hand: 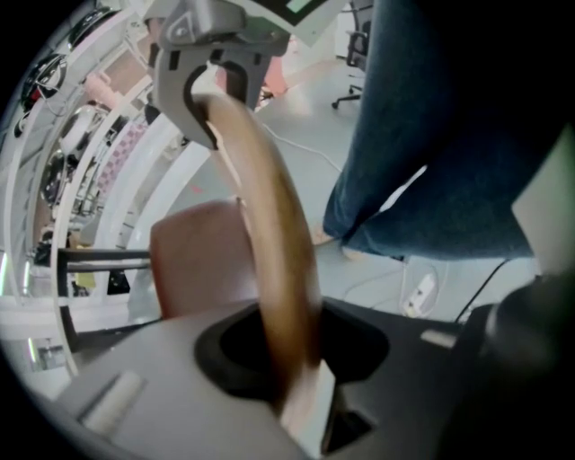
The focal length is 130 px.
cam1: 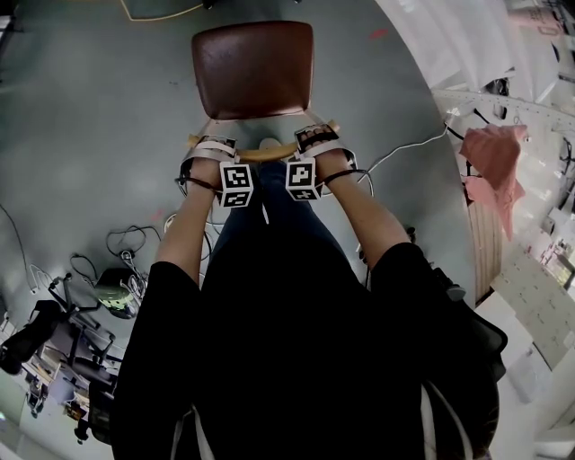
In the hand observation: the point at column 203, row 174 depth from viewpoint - 35 inches
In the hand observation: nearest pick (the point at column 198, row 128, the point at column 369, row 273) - the point at column 198, row 128
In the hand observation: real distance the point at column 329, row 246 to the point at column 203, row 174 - 40 inches
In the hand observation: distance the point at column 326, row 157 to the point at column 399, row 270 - 32 inches
